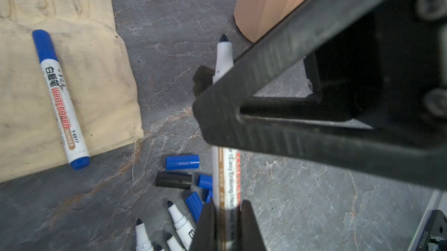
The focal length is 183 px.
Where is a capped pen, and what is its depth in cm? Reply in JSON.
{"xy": [59, 99], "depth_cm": 16.2}
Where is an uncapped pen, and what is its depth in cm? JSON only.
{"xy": [225, 172], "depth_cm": 8.2}
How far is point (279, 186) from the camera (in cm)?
23.6
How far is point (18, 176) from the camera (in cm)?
14.1
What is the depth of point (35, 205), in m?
0.143
